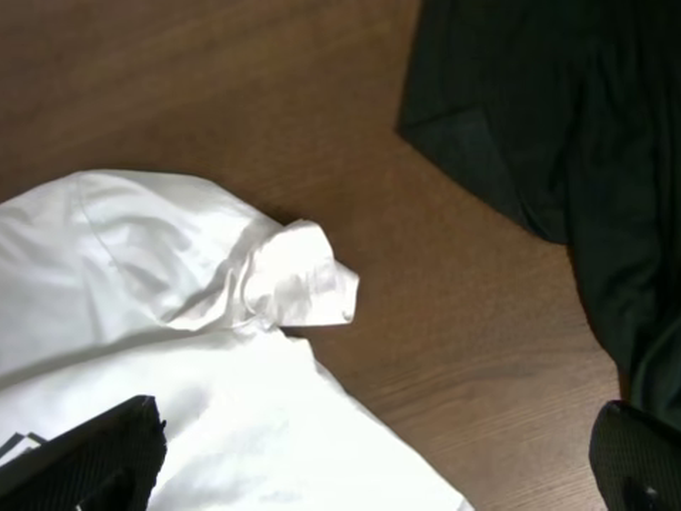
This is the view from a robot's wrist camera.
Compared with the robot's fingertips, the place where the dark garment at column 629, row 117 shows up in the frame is higher.
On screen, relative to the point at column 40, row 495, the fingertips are higher.
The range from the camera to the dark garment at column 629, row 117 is 323 millimetres.
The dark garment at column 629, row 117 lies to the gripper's right.
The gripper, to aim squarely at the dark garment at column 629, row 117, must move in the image up.
